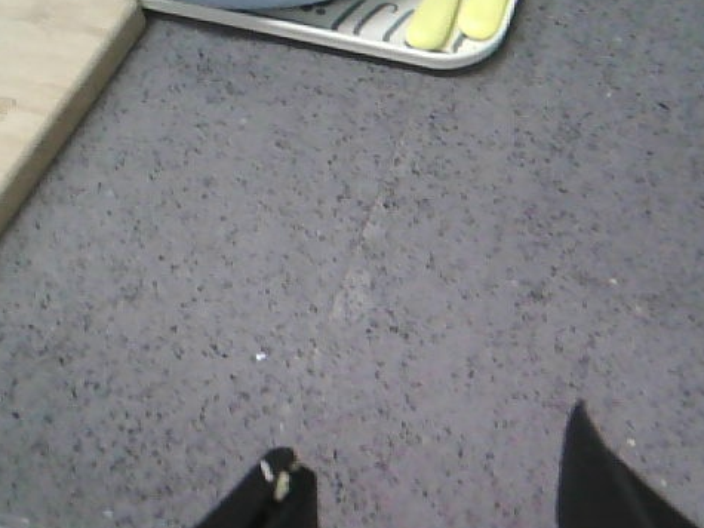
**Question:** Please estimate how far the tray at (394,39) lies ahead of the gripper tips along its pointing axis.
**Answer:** Roughly 308 mm.

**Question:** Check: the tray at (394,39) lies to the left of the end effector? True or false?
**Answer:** true

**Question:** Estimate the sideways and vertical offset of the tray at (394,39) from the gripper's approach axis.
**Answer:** 17 mm to the left, then 62 mm up.

